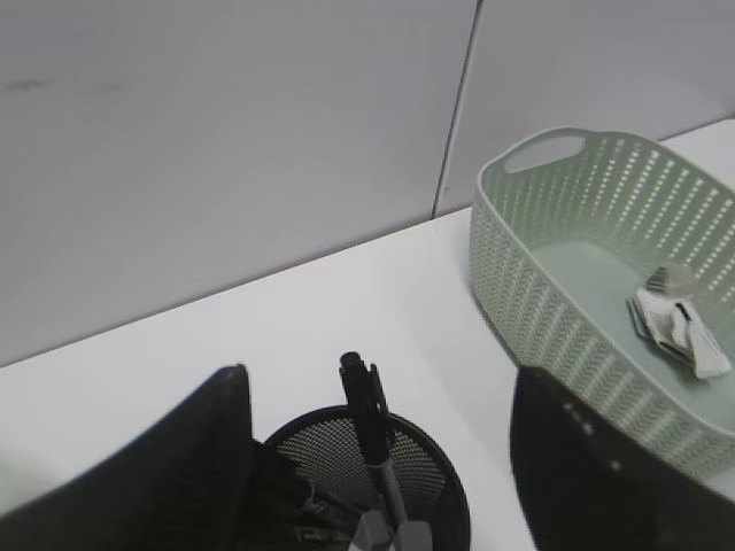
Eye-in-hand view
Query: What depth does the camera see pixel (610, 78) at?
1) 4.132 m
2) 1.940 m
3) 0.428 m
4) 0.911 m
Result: 3) 0.428 m
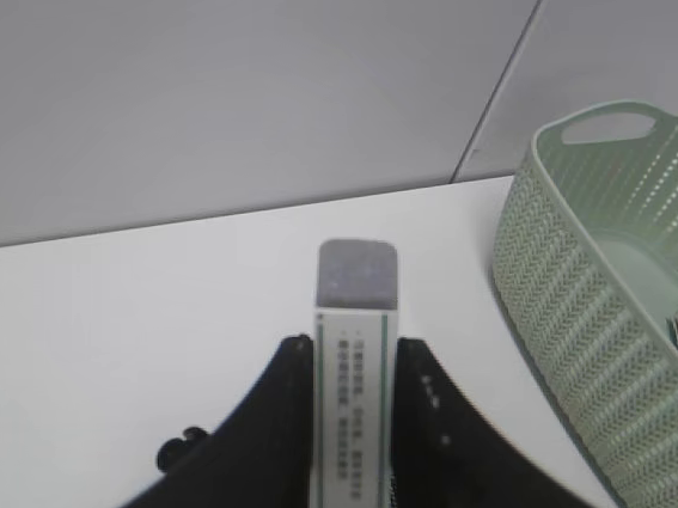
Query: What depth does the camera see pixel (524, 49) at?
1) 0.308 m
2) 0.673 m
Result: 1) 0.308 m
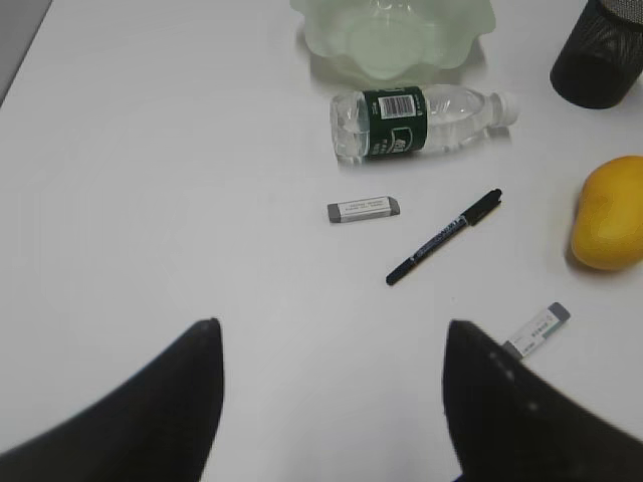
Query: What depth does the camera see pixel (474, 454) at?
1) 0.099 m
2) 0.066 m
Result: 1) 0.099 m
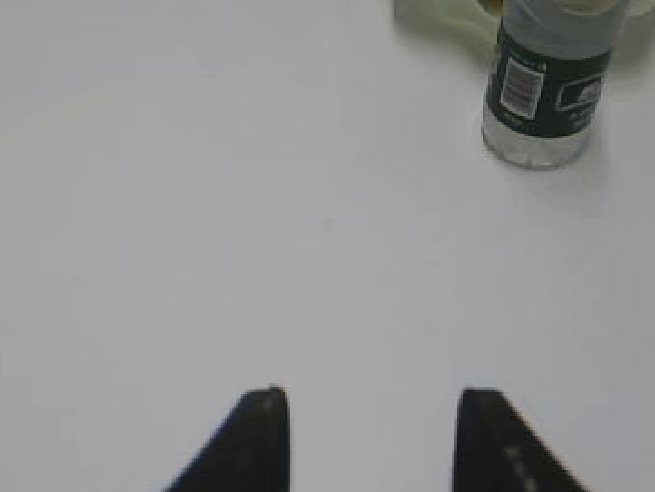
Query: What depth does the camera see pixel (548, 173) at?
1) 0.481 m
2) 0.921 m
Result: 1) 0.481 m
